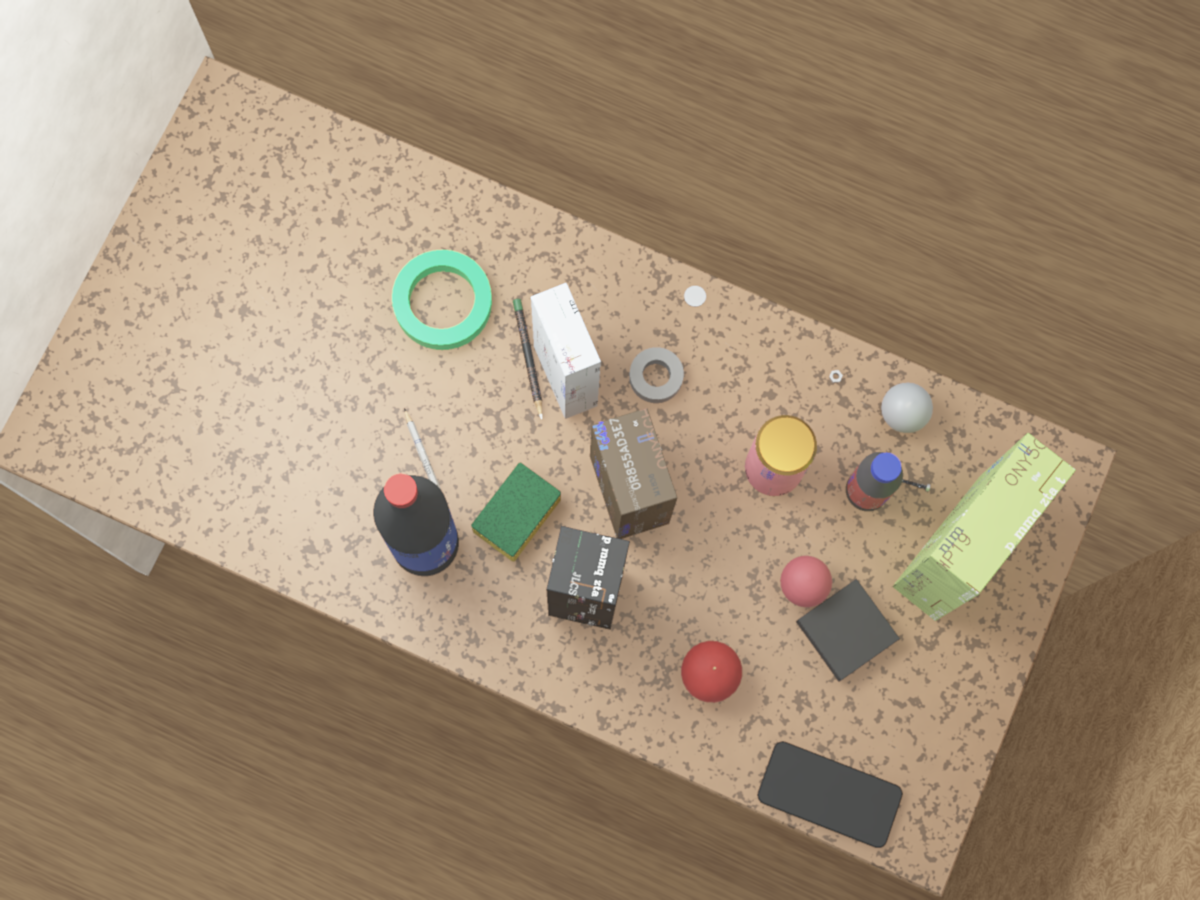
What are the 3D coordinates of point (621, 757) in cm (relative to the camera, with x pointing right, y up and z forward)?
(3.3, -47.2, 271.5)

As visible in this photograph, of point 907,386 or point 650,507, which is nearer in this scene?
point 650,507

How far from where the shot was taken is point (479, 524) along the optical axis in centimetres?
193.1

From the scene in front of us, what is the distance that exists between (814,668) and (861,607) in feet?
0.278

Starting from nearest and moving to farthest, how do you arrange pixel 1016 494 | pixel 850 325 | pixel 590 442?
pixel 1016 494
pixel 590 442
pixel 850 325

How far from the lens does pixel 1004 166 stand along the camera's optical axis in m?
2.940

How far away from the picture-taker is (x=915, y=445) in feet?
6.568

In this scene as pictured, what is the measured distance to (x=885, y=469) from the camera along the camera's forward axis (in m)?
1.865

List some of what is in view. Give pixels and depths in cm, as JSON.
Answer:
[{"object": "phone", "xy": [830, 794], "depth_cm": 190.6}, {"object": "pencil", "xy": [420, 449], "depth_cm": 198.2}]

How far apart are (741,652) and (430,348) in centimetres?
49.1

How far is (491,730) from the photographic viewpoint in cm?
272.1

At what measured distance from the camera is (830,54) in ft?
9.772

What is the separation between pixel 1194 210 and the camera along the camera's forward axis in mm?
2929

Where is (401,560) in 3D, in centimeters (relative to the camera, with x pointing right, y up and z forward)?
(-21.1, -11.7, 187.7)

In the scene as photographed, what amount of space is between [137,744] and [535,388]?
1085 millimetres

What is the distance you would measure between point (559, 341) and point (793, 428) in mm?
268

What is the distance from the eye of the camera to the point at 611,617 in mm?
1846

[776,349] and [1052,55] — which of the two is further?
[1052,55]
